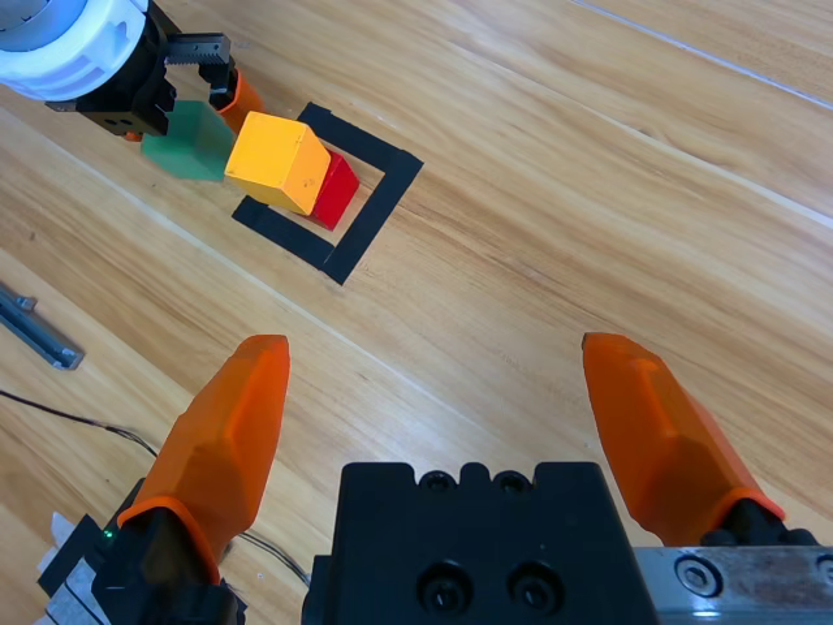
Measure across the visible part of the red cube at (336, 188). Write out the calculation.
Physical size ≈ 4.6 cm
Endpoints: (326, 227), (345, 159)
Size in the image = √((345 − 326)² + (227 − 159)²) = 71 px
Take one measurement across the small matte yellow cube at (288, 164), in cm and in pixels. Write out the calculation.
Physical size ≈ 5.2 cm
Endpoints: (235, 145), (323, 177)
Size in the image = √((323 − 235)² + (177 − 145)²) = 94 px
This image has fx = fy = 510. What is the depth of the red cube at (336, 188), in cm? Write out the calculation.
Distance from the camera = focal length × physical size / size in the image = 510 × 4.6 / 71 = 33.0 cm
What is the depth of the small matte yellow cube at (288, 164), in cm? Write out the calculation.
Distance from the camera = focal length × physical size / size in the image = 510 × 5.2 / 94 = 28.2 cm
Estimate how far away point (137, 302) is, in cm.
37.0
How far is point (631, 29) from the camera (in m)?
0.343
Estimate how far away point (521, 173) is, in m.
0.339
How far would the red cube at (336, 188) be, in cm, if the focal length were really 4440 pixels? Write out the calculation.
Distance from the camera = focal length × physical size / size in the image = 4440 × 4.6 / 71 = 287.7 cm
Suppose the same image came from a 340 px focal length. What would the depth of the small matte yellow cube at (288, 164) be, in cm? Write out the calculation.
Distance from the camera = focal length × physical size / size in the image = 340 × 5.2 / 94 = 18.8 cm
